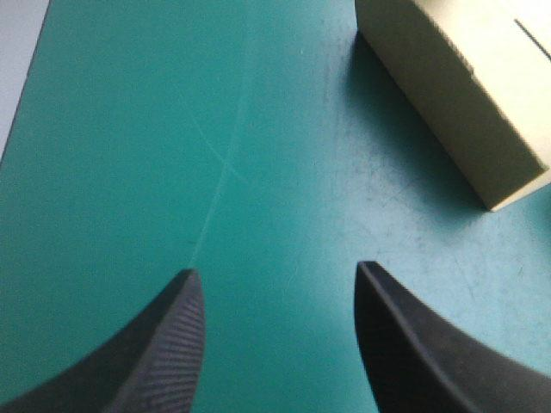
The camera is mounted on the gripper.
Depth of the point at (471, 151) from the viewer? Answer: 269 millimetres
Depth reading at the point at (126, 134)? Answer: 339 millimetres
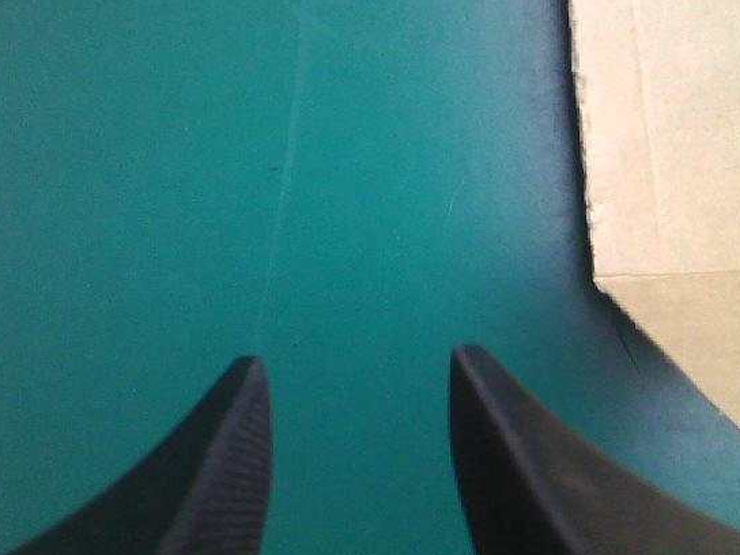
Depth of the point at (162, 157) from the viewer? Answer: 290 millimetres
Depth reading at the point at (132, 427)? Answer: 296 millimetres
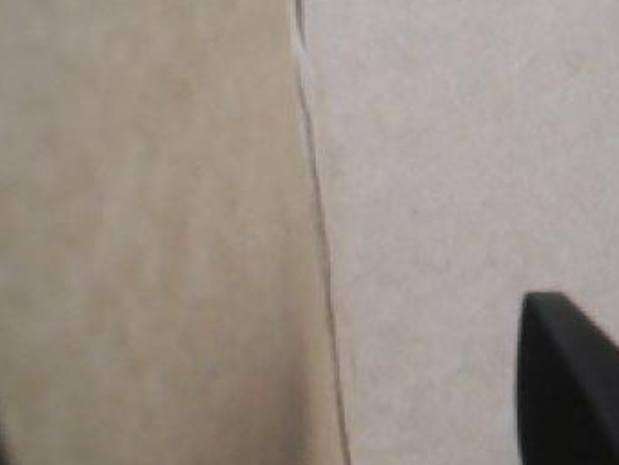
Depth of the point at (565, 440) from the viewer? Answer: 98 millimetres
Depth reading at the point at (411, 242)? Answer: 176 millimetres
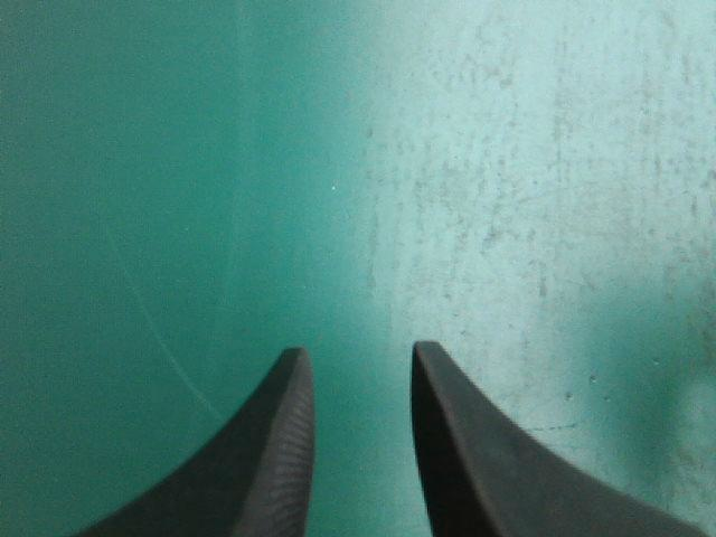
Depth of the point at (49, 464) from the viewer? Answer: 246 millimetres
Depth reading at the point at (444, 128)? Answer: 274 millimetres
